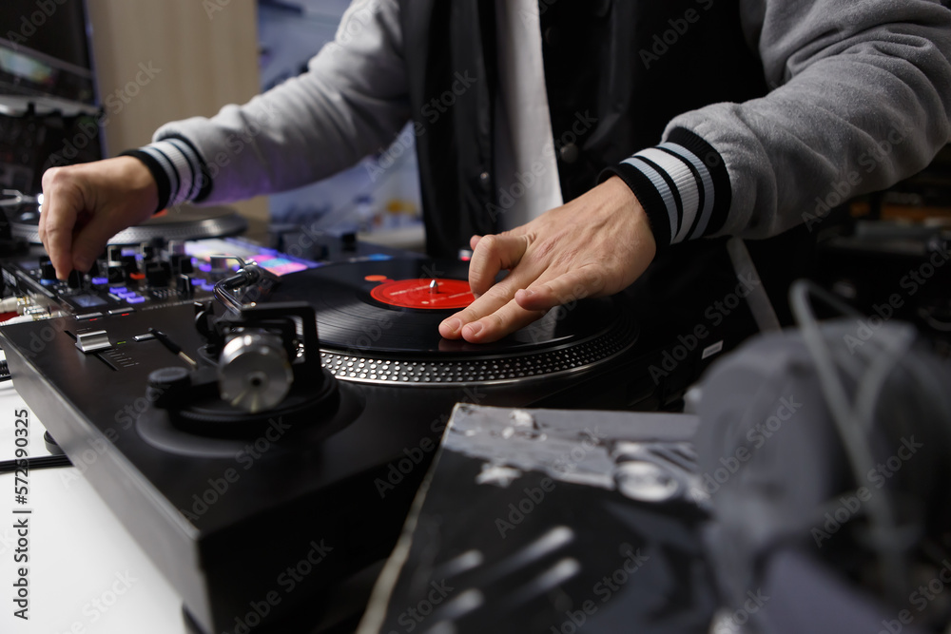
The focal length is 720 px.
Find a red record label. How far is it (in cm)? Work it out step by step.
Position in the image: (424, 293)
Edges: (370, 292), (475, 297)
Apparent size = sqrt((475 - 370)**2 + (297 - 292)**2) = 105 px
Physical size ~ 9.6 cm
Depth = focal length * physical size / apparent size = 720 * 9.6 / 105 = 65.8 cm
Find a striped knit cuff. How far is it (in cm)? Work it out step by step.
Position in the image: (678, 187)
Edges: (638, 152), (722, 226)
Apparent size = sqrt((722 - 638)**2 + (226 - 152)**2) = 112 px
Physical size ~ 8.9 cm
Depth = focal length * physical size / apparent size = 720 * 8.9 / 112 = 57.2 cm
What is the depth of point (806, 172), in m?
0.59
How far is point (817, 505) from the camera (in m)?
0.24
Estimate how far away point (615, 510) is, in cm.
29.2
